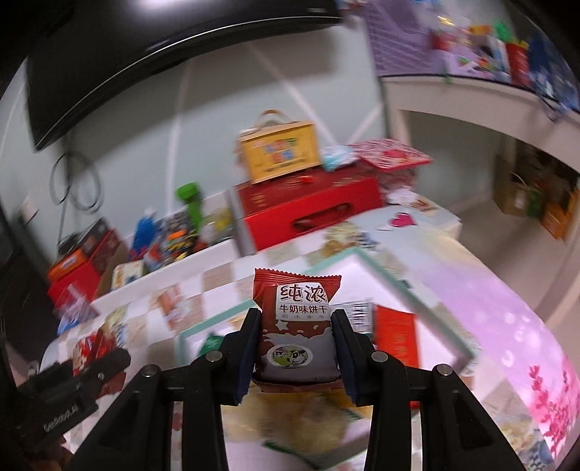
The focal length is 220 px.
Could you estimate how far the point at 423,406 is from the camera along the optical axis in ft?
0.20

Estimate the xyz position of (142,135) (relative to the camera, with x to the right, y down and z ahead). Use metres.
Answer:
(-0.440, -0.350, 0.470)

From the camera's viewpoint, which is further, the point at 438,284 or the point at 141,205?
the point at 141,205

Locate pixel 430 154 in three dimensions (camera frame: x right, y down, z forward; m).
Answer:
(0.626, -0.465, 0.804)

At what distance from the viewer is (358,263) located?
330 millimetres

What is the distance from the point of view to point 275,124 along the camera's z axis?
58.0 cm

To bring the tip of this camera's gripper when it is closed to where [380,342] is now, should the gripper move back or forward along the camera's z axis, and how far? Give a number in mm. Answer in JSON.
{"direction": "forward", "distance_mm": 69}

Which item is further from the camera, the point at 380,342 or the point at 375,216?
the point at 375,216

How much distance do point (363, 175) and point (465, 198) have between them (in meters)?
1.03

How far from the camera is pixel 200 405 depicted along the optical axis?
5.2cm

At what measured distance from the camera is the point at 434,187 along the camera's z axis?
0.92m

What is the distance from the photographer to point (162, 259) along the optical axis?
1.685 feet

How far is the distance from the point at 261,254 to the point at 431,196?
983mm

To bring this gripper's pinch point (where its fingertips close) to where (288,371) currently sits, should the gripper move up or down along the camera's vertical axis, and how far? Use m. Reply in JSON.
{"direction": "down", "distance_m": 0.018}

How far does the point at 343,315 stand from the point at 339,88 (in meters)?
0.73

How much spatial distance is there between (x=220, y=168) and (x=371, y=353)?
25.97 inches

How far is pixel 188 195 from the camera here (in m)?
0.57

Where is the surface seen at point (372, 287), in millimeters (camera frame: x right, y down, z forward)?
(109, 44, 294)

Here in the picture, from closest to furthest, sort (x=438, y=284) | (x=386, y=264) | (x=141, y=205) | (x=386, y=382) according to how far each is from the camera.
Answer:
(x=386, y=382) < (x=438, y=284) < (x=386, y=264) < (x=141, y=205)

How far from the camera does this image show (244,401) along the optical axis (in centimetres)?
17.6

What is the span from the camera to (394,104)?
0.54m

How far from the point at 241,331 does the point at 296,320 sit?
0.102 ft

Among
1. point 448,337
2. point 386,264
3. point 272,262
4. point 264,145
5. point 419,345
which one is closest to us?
point 448,337

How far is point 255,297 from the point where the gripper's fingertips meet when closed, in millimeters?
28

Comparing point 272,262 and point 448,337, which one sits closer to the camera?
point 448,337

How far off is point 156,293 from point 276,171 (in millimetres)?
424

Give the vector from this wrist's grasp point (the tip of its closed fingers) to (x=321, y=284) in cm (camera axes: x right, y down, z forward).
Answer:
(1.7, -1.8, 1.5)
